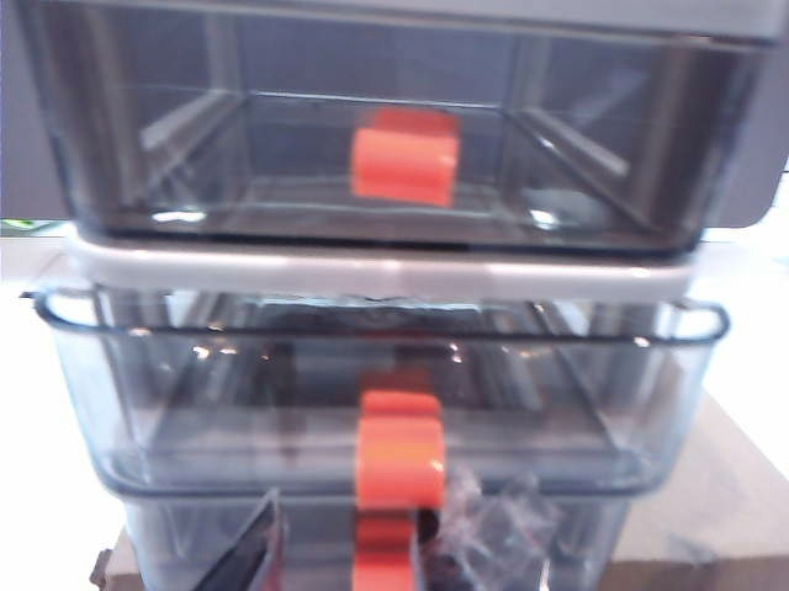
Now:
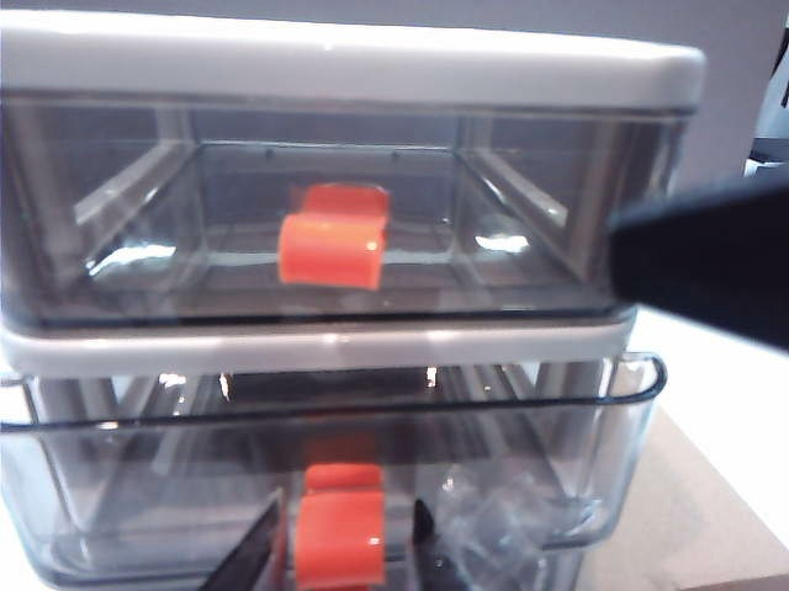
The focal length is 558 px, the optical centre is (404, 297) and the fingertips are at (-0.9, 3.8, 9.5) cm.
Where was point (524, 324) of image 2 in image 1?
[584, 262]
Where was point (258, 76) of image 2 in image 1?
out of view
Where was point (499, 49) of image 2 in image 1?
out of view
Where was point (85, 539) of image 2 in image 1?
[145, 455]
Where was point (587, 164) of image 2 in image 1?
[653, 105]
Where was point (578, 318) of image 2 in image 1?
[639, 259]
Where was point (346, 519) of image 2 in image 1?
[406, 443]
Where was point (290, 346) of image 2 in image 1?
[350, 268]
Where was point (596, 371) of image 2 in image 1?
[652, 317]
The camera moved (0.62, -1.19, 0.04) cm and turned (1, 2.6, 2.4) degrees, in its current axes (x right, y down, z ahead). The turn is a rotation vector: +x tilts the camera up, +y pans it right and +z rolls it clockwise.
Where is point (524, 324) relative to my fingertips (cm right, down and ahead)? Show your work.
Match in image 1: (584, 262)
Lens distortion: small
With the camera's turn undone = (584, 262) rotated by (-1, -2.6, -2.4) degrees = (555, 265)
Parallax in y = 265 − 324 = -59 px
Pixels from centre = 265 − 297 = -32 px
Depth = (focal length × move down − pixels from centre × move ahead) / parallax = (558 × (-1.19) − (-32) × 0.04) / (-59) = (-664.02 − (-1.28)) / (-59) = -662.74 / (-59) = 11.2 cm
Right of the camera = (x − centre x) × depth / focal length = (524 − 404) × 11.2 / 558 = 2.4 cm
Down from the camera = (y − centre y) × depth / focal length = (324 − 297) × 11.2 / 558 = 0.5 cm
From the fingertips = (right, down, depth) − fingertips = (2.4, 0.5, 11.2) − (-0.9, 3.8, 9.5) = (3.3, -3.3, 1.7) cm
Would the fingertips close on that exact spot? no
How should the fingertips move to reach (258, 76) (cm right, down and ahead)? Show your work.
Match in image 1: out of view, so can't triangulate
Depth ≈ 8.5 cm
Right of the camera = (x − centre x) × depth / focal length = (258 − 404) × 8.5 / 558 = -2.2 cm
Down from the camera = (y − centre y) × depth / focal length = (76 − 297) × 8.5 / 558 = -3.4 cm
From the fingertips = (right, down, depth) − fingertips = (-2.2, -3.4, 8.5) − (-0.9, 3.8, 9.5) = (-1.3, -7.2, -1.0) cm
Would the fingertips close on that exact spot? no
